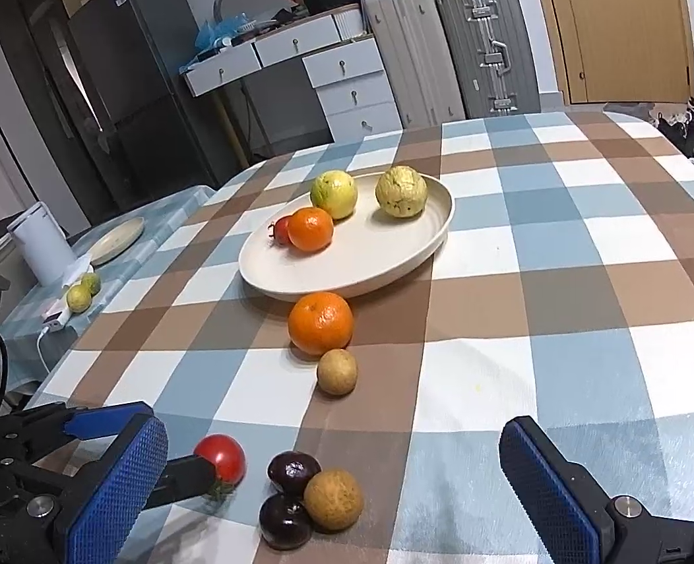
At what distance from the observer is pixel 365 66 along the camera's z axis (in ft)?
5.278

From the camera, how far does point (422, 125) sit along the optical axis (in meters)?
1.729

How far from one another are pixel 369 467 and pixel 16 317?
1164mm

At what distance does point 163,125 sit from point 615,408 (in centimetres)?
230.4

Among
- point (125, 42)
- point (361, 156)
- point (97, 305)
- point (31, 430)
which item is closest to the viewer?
point (31, 430)

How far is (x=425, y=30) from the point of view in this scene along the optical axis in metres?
1.438

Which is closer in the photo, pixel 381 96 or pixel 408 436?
pixel 408 436

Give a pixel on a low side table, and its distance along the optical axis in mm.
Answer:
(156, 233), 888 mm

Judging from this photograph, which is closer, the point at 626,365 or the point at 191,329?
the point at 626,365

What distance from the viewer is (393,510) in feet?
0.537

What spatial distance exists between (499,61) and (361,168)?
1341 millimetres

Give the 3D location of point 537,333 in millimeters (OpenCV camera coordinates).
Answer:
(114, 29, 221)

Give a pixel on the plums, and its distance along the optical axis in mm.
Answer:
(293, 471), 173 mm

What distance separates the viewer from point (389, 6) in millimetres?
1406

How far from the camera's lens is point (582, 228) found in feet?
0.936

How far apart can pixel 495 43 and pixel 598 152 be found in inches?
52.92

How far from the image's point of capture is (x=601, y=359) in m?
0.190

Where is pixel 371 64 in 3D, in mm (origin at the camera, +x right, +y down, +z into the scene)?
(111, -959, 1597)

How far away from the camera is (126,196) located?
7.957ft
